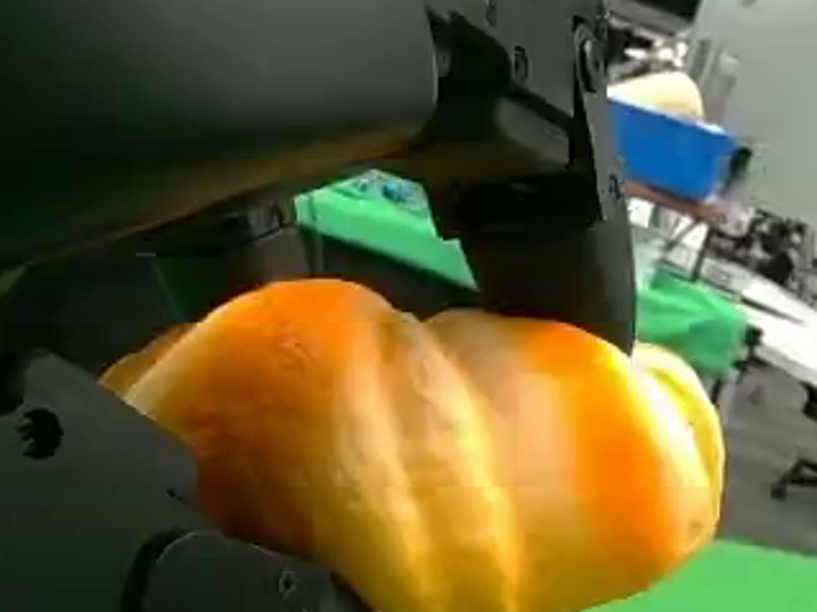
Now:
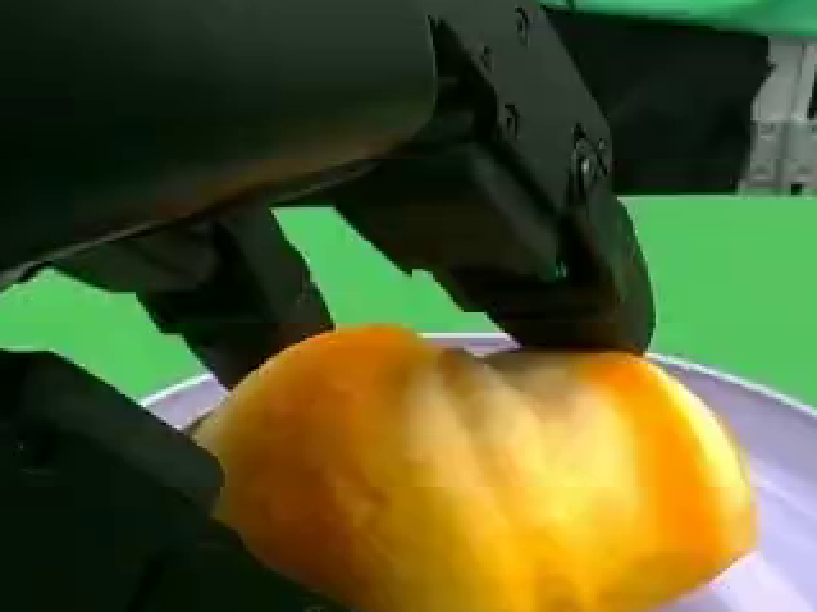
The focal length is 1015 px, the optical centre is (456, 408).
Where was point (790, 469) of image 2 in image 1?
out of view
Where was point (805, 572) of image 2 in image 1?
out of view
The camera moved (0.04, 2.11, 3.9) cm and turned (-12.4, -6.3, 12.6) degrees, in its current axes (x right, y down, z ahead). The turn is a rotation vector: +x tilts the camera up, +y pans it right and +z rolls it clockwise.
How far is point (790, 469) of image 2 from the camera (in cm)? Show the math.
Same point in image 1: out of view, so can't triangulate
Estimated depth ≈ 24.3 cm
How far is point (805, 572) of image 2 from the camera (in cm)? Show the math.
Same point in image 1: out of view, so can't triangulate
Estimated depth ≈ 22.4 cm
